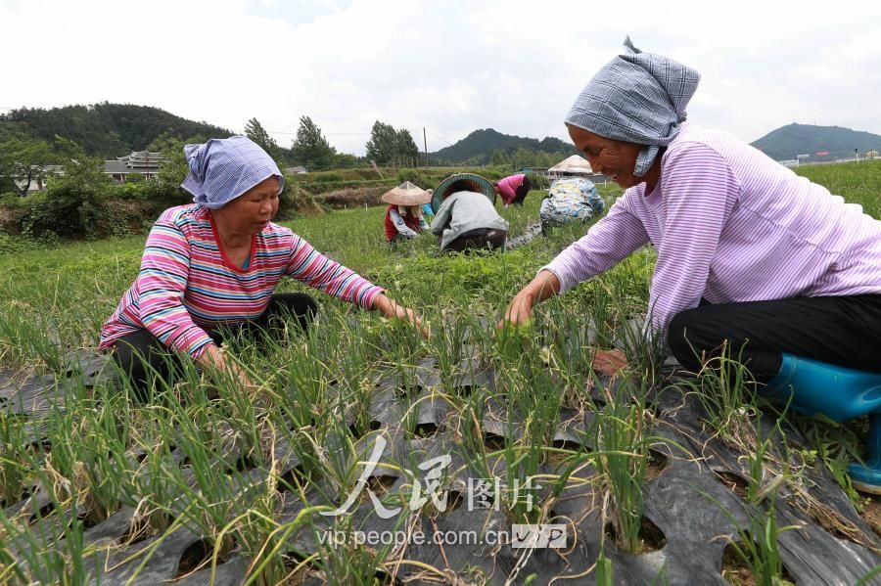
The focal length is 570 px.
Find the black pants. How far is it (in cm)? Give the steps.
Pixel: (163, 360)
Opposite edges: (122, 368), (314, 301)
Span in pixels = sqrt((314 - 122)**2 + (368 - 301)**2) = 203 px
True span ~ 53.1 cm
Depth = focal length * true span / span in pixels = 570 * 53.1 / 203 = 149.1 cm
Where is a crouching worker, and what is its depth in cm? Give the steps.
Pixel: (223, 268)
Opposite edges: (115, 359), (282, 186)
Span in pixels = sqrt((282 - 115)**2 + (359 - 186)**2) = 240 px
True span ~ 64.2 cm
Depth = focal length * true span / span in pixels = 570 * 64.2 / 240 = 152.5 cm
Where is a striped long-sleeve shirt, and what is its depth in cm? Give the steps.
Pixel: (215, 283)
Opposite edges: (123, 296), (378, 287)
Span in pixels = sqrt((378 - 123)**2 + (296 - 287)**2) = 255 px
True span ~ 69.3 cm
Depth = focal length * true span / span in pixels = 570 * 69.3 / 255 = 154.9 cm
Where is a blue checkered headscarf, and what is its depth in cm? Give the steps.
Pixel: (636, 102)
Opposite edges: (567, 123), (700, 76)
Span in pixels = sqrt((700 - 567)**2 + (123 - 76)**2) = 141 px
True span ~ 29.1 cm
Depth = focal length * true span / span in pixels = 570 * 29.1 / 141 = 117.6 cm
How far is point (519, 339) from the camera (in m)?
1.228
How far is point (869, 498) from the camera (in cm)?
99.8
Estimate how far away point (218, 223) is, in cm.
153.1
